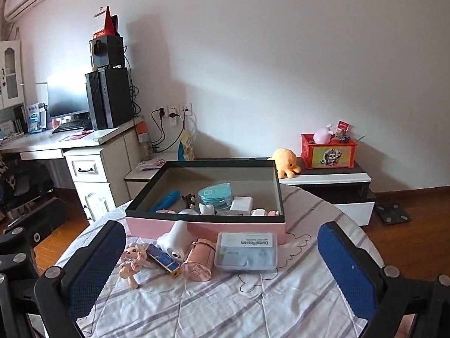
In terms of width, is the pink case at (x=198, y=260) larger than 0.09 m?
no
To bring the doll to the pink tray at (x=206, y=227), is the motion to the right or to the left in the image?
right
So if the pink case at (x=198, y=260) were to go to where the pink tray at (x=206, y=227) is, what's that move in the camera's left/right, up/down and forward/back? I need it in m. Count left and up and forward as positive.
(-0.007, 0.030, 0.065)
